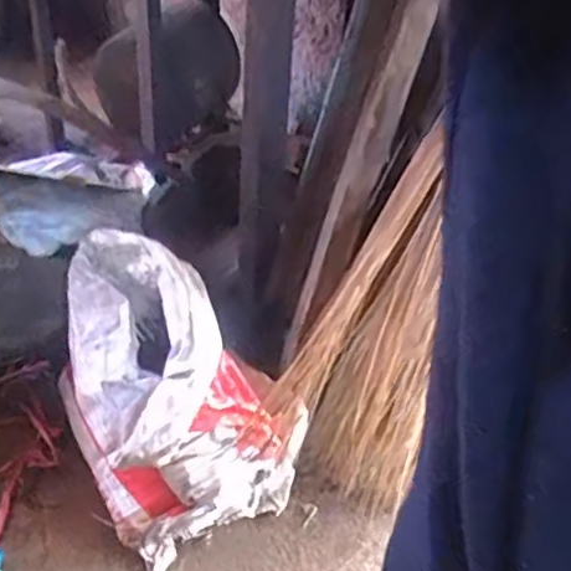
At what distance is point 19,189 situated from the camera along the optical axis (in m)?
1.23

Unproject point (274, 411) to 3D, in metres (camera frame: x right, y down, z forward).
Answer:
(-0.015, 0.154, 0.848)

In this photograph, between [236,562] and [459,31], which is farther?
[236,562]

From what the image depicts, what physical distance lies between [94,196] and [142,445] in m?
0.63

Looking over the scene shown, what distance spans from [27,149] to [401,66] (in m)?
1.55

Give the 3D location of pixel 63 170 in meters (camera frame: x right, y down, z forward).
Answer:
(-0.487, -0.247, 1.532)

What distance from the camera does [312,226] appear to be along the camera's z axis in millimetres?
1158

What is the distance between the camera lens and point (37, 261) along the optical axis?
1068 millimetres

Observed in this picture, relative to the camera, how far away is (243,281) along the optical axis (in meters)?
1.24

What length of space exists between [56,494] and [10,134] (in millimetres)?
1493

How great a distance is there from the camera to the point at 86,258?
3.128 ft

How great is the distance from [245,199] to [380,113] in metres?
0.28

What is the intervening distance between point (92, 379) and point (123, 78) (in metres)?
1.05

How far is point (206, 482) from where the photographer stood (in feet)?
2.62

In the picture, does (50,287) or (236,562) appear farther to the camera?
(50,287)

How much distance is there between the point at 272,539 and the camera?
2.810ft

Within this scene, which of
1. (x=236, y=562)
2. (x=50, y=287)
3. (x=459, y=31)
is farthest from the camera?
(x=50, y=287)

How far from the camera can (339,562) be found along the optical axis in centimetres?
83.4

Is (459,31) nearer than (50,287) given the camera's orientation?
Yes

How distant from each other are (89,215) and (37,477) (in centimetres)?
51.9

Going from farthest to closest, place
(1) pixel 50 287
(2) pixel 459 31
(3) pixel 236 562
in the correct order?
(1) pixel 50 287 > (3) pixel 236 562 > (2) pixel 459 31

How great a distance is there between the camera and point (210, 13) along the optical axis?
1968 mm

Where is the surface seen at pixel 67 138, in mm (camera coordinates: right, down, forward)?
(-611, -403, 1970)
